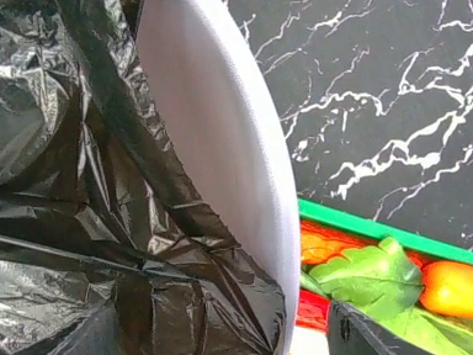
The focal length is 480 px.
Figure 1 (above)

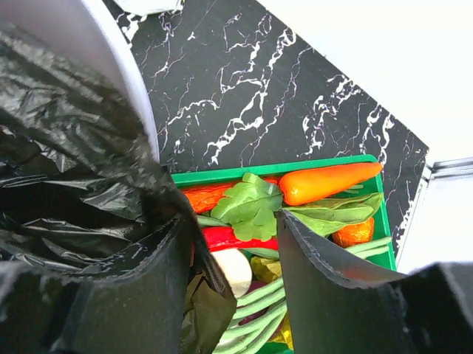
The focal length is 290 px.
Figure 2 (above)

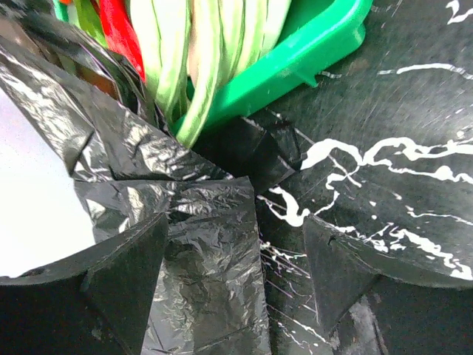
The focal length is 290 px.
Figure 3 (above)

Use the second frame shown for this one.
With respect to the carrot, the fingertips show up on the left side of the frame.
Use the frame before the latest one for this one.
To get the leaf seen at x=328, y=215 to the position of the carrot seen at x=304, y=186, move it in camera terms 1.4 inches to the left, 1.6 inches up and 0.8 inches back.
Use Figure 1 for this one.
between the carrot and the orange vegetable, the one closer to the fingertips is the orange vegetable.
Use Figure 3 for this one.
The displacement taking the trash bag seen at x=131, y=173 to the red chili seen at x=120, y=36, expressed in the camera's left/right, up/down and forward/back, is 1.2 inches to the left, 4.1 inches up and 2.4 inches forward.
